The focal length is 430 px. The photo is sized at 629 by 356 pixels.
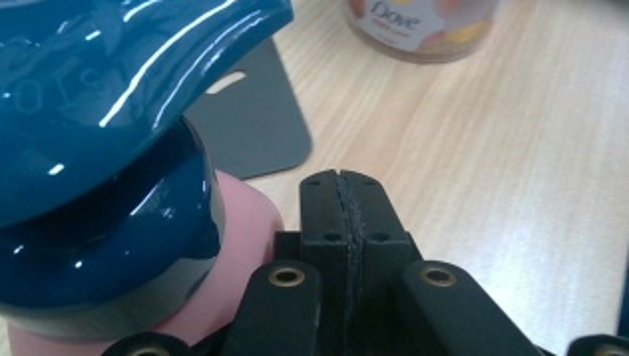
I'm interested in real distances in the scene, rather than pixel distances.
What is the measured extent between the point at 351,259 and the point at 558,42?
0.879 ft

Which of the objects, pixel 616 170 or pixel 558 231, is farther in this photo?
pixel 616 170

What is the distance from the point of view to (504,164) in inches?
8.91

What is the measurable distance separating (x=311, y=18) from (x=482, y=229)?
170 mm

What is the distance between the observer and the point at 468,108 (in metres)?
0.246

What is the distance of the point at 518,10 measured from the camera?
11.71 inches

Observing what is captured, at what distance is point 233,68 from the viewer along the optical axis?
0.824ft

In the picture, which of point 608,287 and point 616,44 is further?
point 616,44

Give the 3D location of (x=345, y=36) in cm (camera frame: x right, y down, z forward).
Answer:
(1.9, -8.8, 27.5)

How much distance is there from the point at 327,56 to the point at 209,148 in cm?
9.5

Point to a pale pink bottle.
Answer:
(243,245)

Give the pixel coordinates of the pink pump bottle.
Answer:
[88, 156]

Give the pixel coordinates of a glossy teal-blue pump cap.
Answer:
[72, 84]

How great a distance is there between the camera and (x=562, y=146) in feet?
0.771

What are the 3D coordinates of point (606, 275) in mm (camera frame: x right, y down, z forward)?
(130, 44, 196)

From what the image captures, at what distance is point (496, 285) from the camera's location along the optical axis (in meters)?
0.190

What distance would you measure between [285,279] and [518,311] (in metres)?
0.147

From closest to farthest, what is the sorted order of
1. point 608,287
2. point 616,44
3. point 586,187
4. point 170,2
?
point 170,2, point 608,287, point 586,187, point 616,44

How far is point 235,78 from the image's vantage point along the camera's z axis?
0.248m

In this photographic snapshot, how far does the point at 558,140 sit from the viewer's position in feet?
0.778
